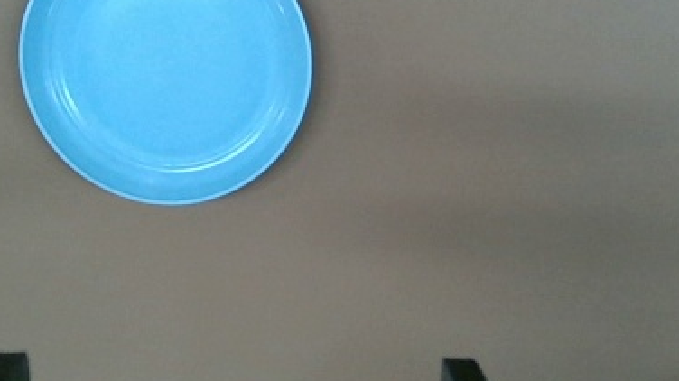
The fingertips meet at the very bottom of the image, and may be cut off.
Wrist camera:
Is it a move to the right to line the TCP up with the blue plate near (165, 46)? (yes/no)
No
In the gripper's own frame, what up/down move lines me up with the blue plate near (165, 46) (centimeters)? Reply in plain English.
The up/down offset of the blue plate near (165, 46) from the tool axis, in the gripper frame, is 7.3 cm up.
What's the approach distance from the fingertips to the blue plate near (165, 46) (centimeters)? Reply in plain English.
Moving straight along its axis, the tool tip reaches the level of the blue plate near (165, 46) after 33.6 cm.
